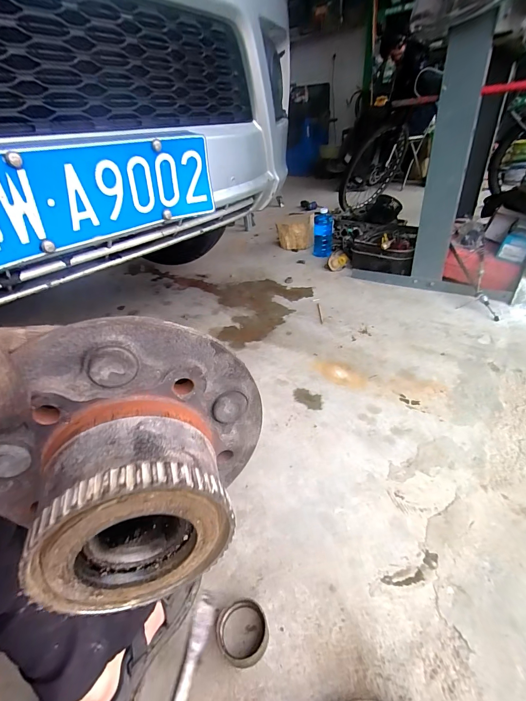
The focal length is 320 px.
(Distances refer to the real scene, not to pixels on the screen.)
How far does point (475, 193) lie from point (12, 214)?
1.93m

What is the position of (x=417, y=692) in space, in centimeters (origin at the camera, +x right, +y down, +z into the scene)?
(21.5, 47.4, 44.9)

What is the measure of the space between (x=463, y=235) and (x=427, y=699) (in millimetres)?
1465

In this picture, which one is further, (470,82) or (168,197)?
(470,82)

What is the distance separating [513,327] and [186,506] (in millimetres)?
1357

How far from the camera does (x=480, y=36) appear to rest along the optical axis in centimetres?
99.6

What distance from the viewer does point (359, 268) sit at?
1.57m

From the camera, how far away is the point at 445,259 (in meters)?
1.34

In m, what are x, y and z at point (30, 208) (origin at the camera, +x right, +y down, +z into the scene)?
(-0.326, -0.199, 0.453)

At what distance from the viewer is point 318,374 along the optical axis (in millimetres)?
1013

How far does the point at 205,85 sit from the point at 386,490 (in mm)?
910

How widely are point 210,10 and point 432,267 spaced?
1156mm

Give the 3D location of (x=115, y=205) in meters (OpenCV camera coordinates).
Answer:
(-0.246, -0.242, 0.539)

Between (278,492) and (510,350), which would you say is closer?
(278,492)

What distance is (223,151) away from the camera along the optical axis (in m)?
0.74

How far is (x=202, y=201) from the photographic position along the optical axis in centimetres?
65.8

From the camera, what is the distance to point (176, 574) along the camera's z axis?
15.8 centimetres

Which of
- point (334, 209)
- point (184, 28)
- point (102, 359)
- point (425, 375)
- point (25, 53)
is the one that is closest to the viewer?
point (102, 359)

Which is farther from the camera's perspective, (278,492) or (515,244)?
(515,244)

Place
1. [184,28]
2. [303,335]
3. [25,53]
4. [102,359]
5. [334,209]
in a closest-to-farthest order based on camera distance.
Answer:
[102,359]
[25,53]
[184,28]
[303,335]
[334,209]

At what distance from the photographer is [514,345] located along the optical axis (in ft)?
3.41

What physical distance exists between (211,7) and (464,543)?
109.2 centimetres

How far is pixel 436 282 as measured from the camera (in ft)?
4.50
